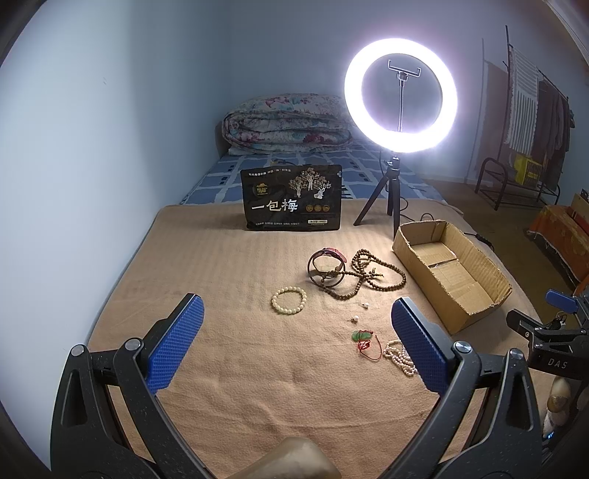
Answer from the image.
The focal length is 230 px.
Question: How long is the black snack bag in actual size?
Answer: 9.3 inches.

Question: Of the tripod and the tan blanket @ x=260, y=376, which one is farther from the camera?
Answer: The tripod.

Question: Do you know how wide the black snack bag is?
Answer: 6.3 inches.

